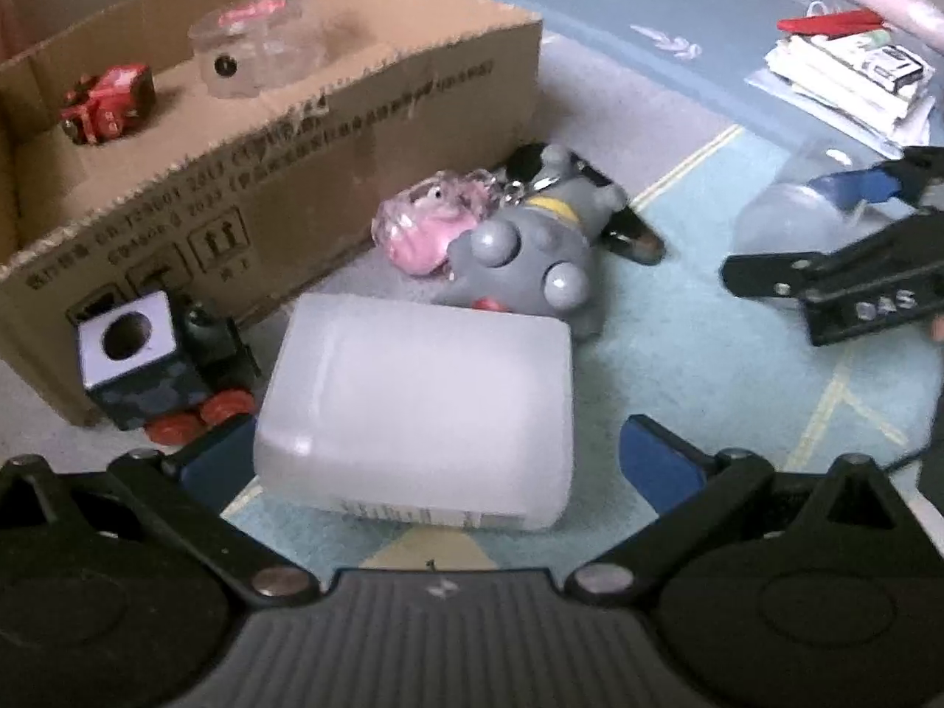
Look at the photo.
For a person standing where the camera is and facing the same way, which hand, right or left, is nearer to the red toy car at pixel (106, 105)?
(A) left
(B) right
(A)
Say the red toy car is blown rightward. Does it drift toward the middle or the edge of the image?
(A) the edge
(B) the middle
(B)
